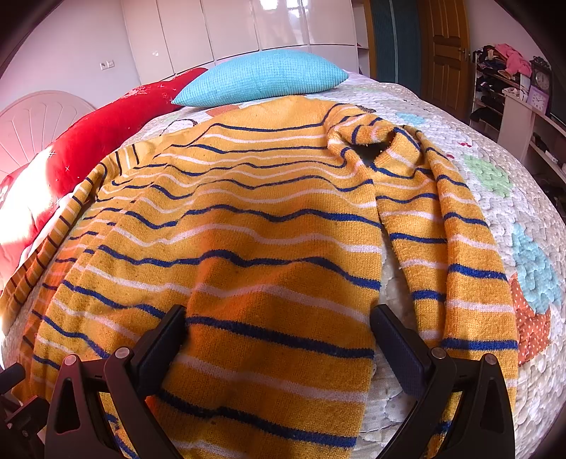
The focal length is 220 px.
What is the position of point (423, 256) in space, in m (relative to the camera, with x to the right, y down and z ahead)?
(0.094, 0.009, 0.119)

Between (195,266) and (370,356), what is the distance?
0.379ft

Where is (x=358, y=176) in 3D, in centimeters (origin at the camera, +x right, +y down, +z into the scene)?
(7.0, -5.9, 17.7)

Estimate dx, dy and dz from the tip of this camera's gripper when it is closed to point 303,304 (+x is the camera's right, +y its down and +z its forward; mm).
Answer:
(10, -8, -30)

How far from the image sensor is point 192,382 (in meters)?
0.073

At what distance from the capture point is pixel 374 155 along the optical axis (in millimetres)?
180

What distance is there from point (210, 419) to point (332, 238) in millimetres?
118

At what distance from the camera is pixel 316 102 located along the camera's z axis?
25.5cm

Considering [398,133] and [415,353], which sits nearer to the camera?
[415,353]

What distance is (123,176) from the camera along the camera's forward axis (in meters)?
0.295

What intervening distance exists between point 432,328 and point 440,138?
0.283 m

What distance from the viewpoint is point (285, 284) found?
106 mm

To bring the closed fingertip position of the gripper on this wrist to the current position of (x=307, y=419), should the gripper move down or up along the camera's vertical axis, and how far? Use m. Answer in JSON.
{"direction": "down", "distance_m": 0.037}

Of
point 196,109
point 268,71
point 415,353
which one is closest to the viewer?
point 415,353

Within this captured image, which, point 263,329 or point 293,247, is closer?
point 263,329

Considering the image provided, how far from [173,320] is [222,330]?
2.4 centimetres

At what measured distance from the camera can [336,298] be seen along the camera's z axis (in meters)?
0.101

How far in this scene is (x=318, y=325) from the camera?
0.305 feet

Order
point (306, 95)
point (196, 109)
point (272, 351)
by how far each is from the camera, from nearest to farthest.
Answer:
point (272, 351) → point (306, 95) → point (196, 109)

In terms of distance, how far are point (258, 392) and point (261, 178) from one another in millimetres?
168

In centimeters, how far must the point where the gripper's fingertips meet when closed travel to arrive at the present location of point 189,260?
6.8

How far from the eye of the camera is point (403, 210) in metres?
0.148

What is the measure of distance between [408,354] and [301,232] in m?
0.092

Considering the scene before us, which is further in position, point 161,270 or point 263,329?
point 161,270

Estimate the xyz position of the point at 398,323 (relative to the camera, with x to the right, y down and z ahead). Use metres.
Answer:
(0.053, 0.036, 0.082)

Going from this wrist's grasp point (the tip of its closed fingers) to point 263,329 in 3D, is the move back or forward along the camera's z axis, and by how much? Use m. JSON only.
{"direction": "back", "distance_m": 0.037}

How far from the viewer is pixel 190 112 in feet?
1.682
